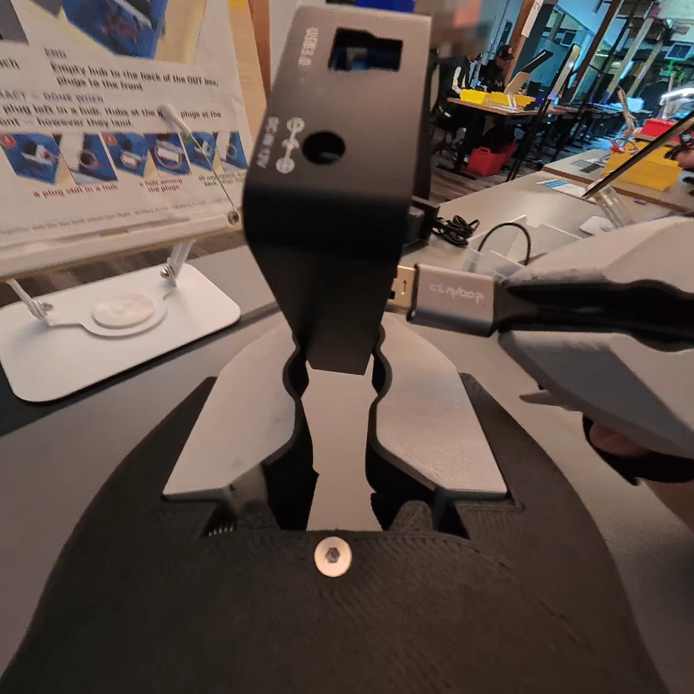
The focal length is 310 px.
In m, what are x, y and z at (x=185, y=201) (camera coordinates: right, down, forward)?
(-0.141, -0.127, 0.266)

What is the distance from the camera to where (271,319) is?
40.8cm

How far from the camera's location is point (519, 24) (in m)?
4.523

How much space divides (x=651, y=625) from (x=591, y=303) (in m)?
0.303

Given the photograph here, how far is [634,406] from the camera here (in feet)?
0.250

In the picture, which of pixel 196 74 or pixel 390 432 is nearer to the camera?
pixel 390 432

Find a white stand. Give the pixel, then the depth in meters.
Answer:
(108,330), 0.340 meters

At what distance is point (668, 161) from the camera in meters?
1.421

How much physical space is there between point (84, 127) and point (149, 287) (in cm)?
21.9

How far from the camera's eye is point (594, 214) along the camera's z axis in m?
1.100

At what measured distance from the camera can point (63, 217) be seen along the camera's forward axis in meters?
0.214

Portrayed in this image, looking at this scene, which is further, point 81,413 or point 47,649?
point 81,413

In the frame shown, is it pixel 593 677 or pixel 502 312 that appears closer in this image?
pixel 593 677

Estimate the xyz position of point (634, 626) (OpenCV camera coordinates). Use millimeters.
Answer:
(42, 41, 48)

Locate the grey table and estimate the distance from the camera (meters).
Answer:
(52,471), 0.240 meters

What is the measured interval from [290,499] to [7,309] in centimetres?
38.3

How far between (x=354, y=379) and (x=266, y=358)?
0.856 feet

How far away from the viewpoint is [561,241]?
52.8 cm

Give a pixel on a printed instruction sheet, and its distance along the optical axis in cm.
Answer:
[92,101], 21.3 cm

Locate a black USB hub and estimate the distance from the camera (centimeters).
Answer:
(333, 193), 4.3 centimeters

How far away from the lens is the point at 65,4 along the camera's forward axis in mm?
191

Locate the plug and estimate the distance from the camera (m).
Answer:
[449,298], 0.078 m
